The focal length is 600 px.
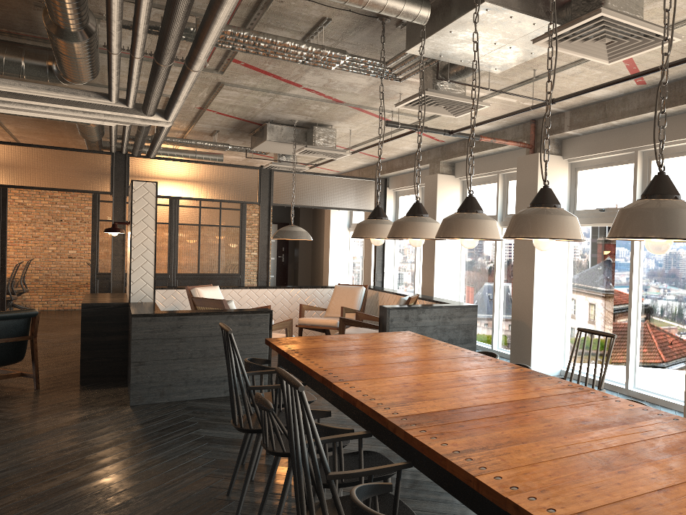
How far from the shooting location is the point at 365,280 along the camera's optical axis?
1244 centimetres

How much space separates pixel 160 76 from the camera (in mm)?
5064

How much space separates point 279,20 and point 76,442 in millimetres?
3400

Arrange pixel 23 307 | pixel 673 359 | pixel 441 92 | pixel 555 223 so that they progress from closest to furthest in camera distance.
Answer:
pixel 555 223 < pixel 441 92 < pixel 673 359 < pixel 23 307

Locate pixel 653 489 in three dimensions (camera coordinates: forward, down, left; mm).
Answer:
(1628, 706, -911)

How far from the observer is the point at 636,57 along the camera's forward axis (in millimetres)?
4404

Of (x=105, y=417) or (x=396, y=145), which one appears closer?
(x=105, y=417)

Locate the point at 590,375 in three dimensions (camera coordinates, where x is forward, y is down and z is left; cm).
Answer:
(652, 138, -279)

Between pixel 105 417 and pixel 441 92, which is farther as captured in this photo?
pixel 105 417

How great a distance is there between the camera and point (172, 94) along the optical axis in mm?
5871

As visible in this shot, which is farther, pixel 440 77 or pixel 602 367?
pixel 440 77

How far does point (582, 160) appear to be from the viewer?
22.0 feet

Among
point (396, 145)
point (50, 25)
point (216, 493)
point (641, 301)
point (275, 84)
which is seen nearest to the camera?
point (216, 493)

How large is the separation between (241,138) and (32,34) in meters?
4.56

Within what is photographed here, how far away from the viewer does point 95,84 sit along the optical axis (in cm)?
739

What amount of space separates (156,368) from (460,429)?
4417 mm

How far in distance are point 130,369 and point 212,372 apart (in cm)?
66

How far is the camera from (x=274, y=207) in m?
18.3

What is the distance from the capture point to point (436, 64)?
16.3 ft

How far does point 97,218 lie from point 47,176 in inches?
50.3

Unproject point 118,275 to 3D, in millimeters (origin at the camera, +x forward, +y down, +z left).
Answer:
(10164, 266, 3085)

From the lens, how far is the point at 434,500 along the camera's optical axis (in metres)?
3.57

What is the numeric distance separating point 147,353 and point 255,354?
905mm
